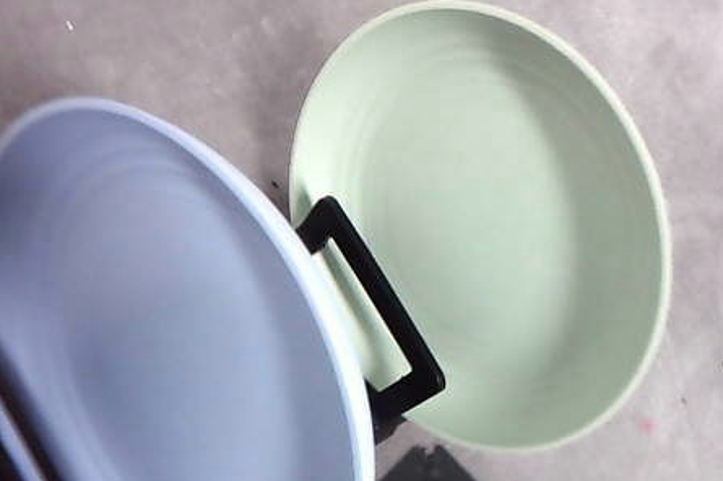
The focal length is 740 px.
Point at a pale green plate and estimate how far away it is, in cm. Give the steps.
Position in the image: (488, 223)
Opposite edges: (374, 20), (605, 417)
Size in the image = √((605 − 374)² + (417 − 20)²) = 459 px
Real size ≈ 19.1 cm
Distance = focal length × real size / size in the image = 740 × 19.1 / 459 = 30.8 cm
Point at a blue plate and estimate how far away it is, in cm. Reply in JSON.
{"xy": [156, 368], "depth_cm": 27.8}
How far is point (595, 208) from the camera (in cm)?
29.0
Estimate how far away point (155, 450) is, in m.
0.288
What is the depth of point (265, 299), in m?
0.242
